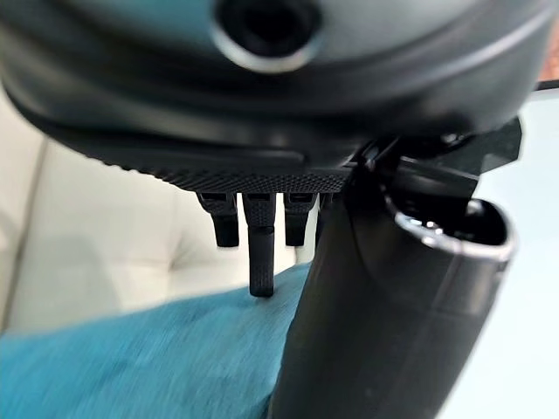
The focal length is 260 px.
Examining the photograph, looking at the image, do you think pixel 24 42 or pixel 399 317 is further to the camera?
pixel 399 317

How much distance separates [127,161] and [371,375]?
8.3 centimetres

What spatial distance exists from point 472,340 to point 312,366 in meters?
0.04

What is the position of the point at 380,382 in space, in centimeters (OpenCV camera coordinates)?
(2.4, 4.4, 7.2)

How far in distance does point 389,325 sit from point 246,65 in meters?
0.07

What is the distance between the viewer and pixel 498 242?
0.07 m

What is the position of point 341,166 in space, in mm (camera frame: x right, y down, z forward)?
(13, -14, 69)

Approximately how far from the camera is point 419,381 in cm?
7.0

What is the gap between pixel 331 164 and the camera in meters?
0.07

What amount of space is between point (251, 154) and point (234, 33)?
2.4 centimetres

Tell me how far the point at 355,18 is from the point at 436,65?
0.02m

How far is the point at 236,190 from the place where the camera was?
0.09 metres

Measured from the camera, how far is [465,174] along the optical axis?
68 millimetres

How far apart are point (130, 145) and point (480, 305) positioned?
8.8 cm

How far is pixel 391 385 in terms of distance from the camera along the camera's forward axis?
71 mm

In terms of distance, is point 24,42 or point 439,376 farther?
point 439,376

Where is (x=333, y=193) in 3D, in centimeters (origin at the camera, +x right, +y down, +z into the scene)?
(1.6, -1.0, 10.1)

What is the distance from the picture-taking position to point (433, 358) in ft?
0.22

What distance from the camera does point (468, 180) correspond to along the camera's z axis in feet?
0.22

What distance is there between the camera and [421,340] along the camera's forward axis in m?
0.07

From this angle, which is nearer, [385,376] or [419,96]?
[419,96]
